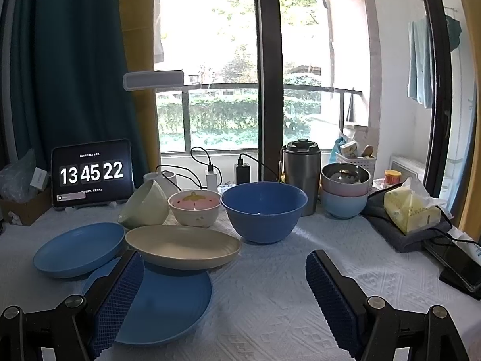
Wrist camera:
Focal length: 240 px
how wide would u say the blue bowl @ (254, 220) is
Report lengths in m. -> 0.127 m
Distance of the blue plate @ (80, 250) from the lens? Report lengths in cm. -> 40.4 cm
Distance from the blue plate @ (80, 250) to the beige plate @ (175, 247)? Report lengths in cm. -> 19.2 cm
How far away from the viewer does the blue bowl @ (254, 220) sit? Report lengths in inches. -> 15.4 in
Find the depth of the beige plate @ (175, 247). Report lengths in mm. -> 434 mm
